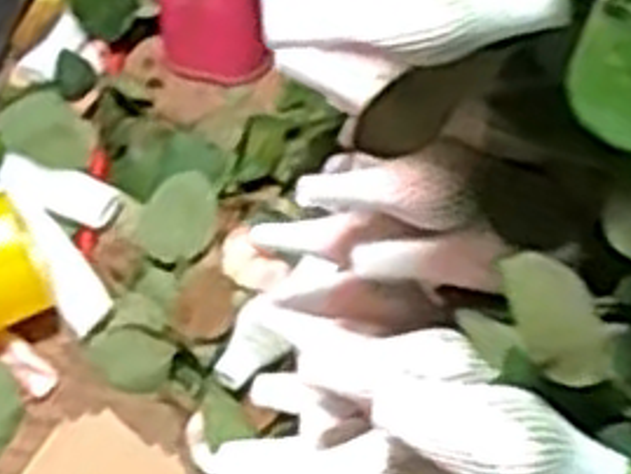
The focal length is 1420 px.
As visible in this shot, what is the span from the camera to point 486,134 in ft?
1.64

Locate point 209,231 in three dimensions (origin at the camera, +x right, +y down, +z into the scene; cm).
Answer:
(-5.2, -0.3, 70.9)

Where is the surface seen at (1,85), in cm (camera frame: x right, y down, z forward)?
(-16.7, -8.1, 76.1)

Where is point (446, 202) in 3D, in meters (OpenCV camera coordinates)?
(0.047, -0.012, 0.502)

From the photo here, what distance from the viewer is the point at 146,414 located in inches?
26.81

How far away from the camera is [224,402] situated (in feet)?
2.16

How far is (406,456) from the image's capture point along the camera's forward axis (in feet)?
1.61

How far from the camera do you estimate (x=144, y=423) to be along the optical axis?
68.1 centimetres

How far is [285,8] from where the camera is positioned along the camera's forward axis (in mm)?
405

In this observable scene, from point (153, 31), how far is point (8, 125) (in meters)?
0.09

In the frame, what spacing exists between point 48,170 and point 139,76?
0.08 metres

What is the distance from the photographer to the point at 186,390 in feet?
2.19

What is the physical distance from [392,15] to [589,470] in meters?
0.16

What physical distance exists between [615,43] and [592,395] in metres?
0.15

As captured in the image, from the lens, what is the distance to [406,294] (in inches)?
22.79

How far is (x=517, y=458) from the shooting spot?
1.483 feet
